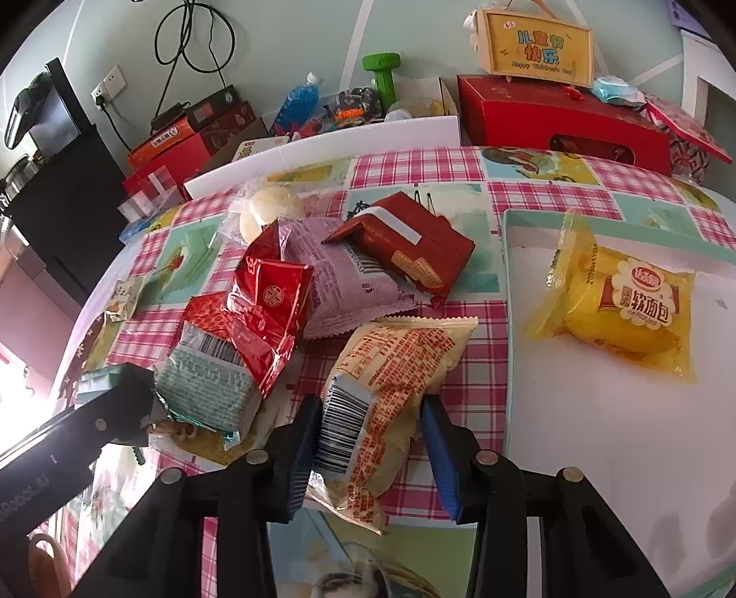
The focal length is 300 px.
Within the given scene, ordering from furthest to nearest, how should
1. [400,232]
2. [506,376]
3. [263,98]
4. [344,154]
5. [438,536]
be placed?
[263,98] > [344,154] > [400,232] > [506,376] > [438,536]

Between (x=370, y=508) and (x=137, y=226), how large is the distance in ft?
2.035

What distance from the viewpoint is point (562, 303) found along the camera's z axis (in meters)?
0.125

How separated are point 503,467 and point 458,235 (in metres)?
0.137

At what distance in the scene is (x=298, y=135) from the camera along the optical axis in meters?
0.471

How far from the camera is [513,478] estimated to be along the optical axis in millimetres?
62

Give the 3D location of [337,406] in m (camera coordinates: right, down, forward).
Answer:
(-0.012, 0.040, 0.105)

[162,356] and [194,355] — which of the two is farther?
[162,356]

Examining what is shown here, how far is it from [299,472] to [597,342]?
144 millimetres

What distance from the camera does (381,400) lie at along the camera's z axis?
10.7cm

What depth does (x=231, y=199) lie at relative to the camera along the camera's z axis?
307 millimetres

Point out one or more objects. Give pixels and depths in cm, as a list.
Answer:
- cream orange-printed packet [387, 383]: 11.0 cm
- white teal-rimmed tray [604, 465]: 8.9 cm

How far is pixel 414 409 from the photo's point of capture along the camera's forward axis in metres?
0.111

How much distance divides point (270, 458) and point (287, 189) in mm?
202

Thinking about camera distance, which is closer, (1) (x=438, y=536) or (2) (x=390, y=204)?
(1) (x=438, y=536)

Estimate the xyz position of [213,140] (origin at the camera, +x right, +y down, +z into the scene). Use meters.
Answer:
(-0.293, -0.310, 0.455)

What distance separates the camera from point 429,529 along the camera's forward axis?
9.9 centimetres

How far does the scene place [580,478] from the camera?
0.056 m
